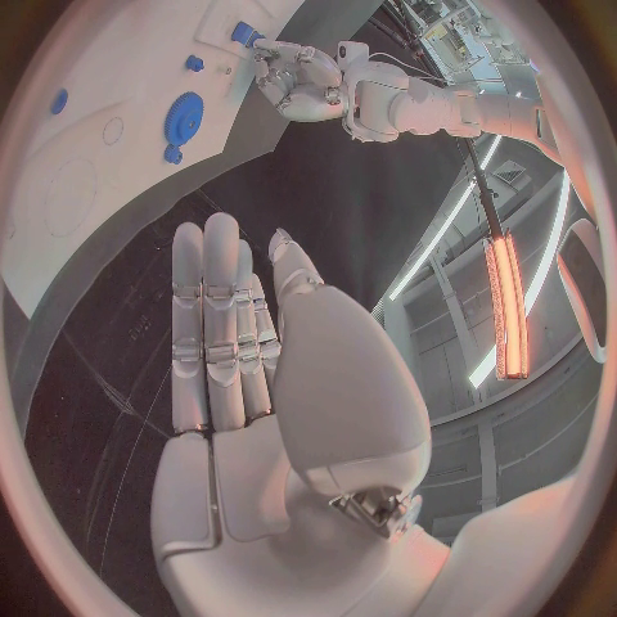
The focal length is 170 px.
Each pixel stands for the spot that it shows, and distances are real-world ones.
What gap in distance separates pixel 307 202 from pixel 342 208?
22.3 centimetres

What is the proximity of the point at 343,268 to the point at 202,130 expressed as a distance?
1.12 meters

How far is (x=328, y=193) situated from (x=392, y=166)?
459mm

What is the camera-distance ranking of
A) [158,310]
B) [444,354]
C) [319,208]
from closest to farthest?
[158,310]
[319,208]
[444,354]

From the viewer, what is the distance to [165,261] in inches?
24.57

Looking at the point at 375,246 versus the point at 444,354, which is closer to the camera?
the point at 375,246

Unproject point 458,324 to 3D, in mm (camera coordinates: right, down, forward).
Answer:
(1952, 169, 1655)

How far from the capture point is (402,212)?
104.0 cm

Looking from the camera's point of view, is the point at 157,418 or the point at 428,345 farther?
the point at 428,345

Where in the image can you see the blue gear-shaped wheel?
(185,116)

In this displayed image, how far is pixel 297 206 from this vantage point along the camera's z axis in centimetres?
96.1

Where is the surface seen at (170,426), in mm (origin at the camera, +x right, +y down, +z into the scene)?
(-498, 357, 481)

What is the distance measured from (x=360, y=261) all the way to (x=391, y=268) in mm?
291

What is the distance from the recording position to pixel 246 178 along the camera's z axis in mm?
824

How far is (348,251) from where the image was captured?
1160 mm

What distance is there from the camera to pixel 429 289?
247.5 centimetres

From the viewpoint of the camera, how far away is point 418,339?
245.8 cm

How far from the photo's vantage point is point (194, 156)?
0.22m
